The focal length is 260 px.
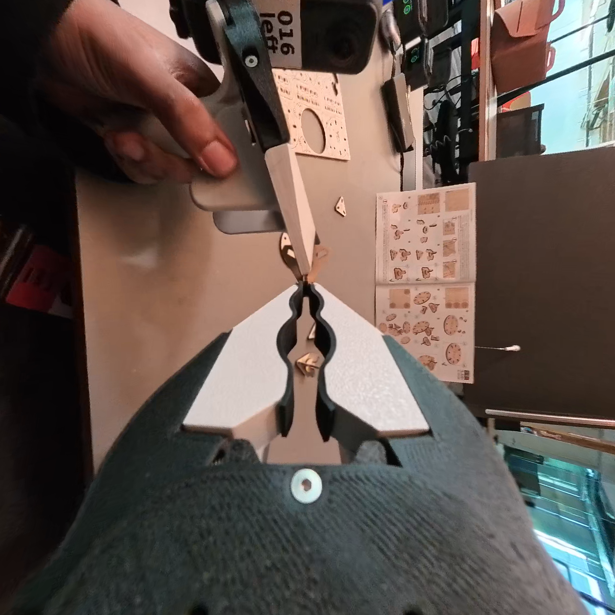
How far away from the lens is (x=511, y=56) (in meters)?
1.594

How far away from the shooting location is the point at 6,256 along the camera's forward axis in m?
0.152

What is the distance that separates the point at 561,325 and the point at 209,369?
585 millimetres

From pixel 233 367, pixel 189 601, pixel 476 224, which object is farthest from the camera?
pixel 476 224

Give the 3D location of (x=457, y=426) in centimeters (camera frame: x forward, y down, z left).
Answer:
(6.4, 3.0, -3.7)

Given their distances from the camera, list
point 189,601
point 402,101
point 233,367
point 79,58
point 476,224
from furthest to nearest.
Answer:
1. point 402,101
2. point 476,224
3. point 79,58
4. point 233,367
5. point 189,601

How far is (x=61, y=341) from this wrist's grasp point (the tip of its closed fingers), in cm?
16.0

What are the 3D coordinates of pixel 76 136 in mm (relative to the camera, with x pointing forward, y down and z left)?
(149, -99, 133)

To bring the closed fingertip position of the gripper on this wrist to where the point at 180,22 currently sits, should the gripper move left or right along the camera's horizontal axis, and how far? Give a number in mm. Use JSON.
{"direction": "left", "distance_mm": 81}

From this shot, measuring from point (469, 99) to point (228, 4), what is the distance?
2.189 metres

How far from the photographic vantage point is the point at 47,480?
0.526ft

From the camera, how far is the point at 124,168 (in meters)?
0.157

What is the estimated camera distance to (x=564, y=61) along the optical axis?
3381 mm

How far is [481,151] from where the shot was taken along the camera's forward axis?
4.831 ft

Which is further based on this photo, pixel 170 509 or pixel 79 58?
pixel 79 58

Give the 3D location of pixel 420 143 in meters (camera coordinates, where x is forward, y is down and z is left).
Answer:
(0.718, -0.458, -0.315)

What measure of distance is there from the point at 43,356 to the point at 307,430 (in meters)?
0.287

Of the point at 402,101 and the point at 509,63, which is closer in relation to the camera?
the point at 402,101

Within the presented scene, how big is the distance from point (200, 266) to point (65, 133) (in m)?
0.111

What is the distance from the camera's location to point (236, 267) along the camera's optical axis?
0.257 m

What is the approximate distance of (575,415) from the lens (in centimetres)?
44.0

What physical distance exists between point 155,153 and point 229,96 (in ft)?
0.174

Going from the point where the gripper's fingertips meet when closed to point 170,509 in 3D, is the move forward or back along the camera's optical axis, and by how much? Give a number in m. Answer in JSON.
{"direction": "back", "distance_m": 0.106}

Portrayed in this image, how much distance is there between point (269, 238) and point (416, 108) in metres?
0.676

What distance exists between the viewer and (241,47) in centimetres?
11.5

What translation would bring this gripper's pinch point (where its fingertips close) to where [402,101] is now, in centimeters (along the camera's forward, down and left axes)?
(37.3, -40.5, -19.3)

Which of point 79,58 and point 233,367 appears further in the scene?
point 79,58
